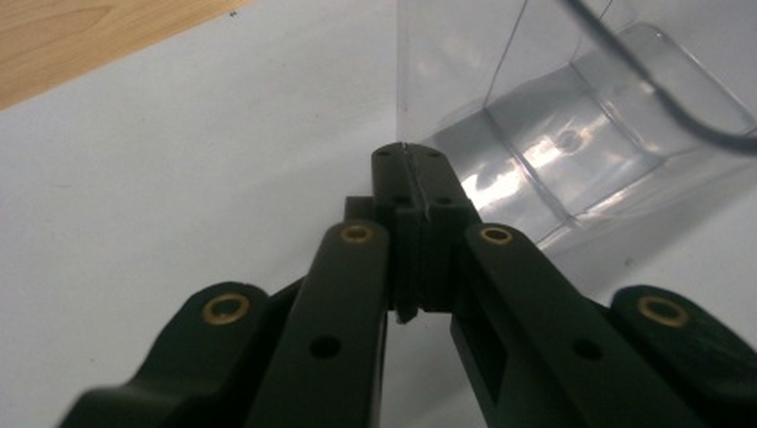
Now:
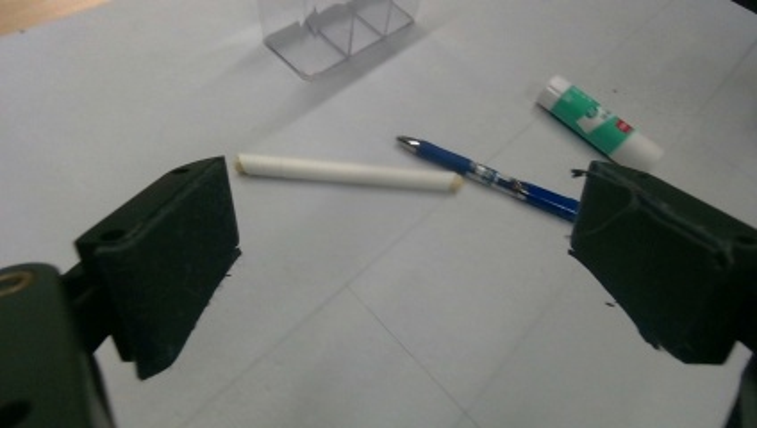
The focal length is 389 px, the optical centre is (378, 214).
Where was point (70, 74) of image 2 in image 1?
[301, 97]
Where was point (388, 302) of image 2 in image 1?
out of view
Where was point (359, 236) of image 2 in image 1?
out of view
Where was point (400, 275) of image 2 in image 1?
out of view
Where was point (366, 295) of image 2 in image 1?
out of view
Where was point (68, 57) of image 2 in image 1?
[298, 64]
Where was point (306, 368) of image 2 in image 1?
out of view
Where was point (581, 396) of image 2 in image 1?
out of view
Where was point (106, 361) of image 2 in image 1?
out of view
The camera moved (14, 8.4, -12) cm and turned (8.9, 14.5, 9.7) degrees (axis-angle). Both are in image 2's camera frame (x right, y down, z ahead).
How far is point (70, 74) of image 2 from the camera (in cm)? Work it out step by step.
Same point in image 1: (301, 97)
Lens distortion: small
Corrected for the turn = (301, 97) rotated by (-8.9, -14.5, -9.7) degrees = (180, 177)
Disparity in x = 180 − 70 = 110 px
Pixels from centre = 180 − 378 = -198 px
Depth = (focal length × move right − pixels from centre × move ahead) ÷ disparity = (389 × 14 − (-198) × (-12)) ÷ 110 = (5446 − 2376) ÷ 110 = 3070 ÷ 110 = 27.9 cm
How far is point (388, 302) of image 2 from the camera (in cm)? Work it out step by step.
Same point in image 1: out of view, so can't triangulate
Depth ≈ 22.3 cm
